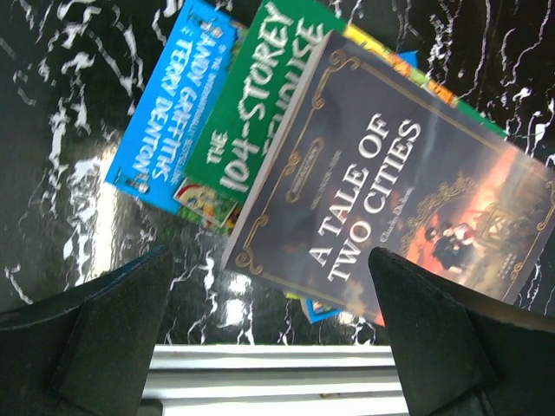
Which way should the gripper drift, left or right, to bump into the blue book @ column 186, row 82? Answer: Left.
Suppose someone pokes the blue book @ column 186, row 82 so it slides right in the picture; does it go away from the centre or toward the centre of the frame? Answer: Toward the centre.
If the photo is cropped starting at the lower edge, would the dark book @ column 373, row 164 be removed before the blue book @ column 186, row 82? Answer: Yes.
